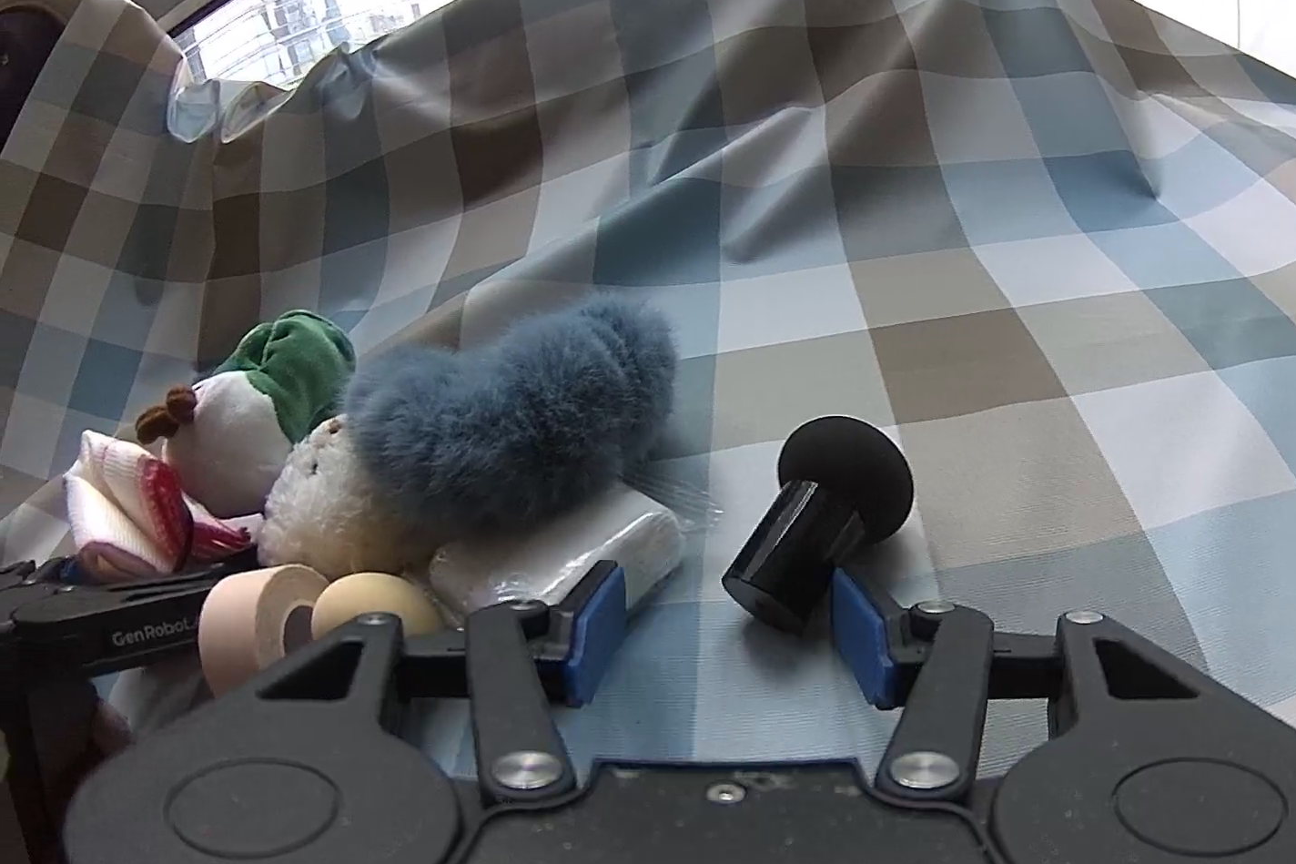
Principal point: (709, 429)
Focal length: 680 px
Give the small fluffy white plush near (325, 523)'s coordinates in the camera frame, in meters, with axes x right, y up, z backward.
(-0.121, -0.034, -0.178)

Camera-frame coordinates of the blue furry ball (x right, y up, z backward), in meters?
(-0.052, -0.005, -0.159)

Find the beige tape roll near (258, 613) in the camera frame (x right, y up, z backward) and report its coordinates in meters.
(-0.117, -0.050, -0.135)

